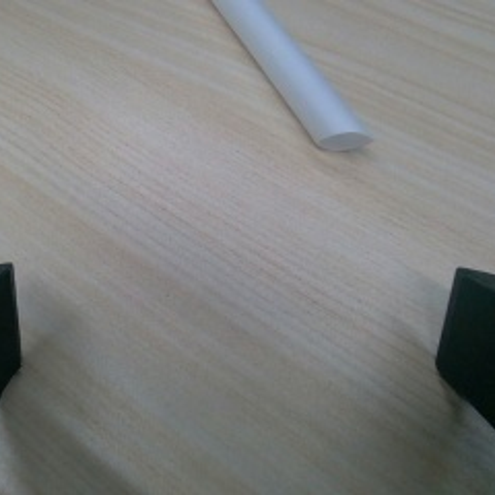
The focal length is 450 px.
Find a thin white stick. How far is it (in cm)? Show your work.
Location: (287, 67)
Edges: (272, 86), (307, 58)
Size in pixels = sqrt((307 - 272)^2 + (86 - 58)^2) = 45 px
True size: about 1.2 cm
Depth = focal length * true size / size in pixels = 450 * 1.2 / 45 = 12.0 cm
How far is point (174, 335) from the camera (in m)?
0.10
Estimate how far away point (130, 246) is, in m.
0.11
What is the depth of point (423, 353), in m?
0.10
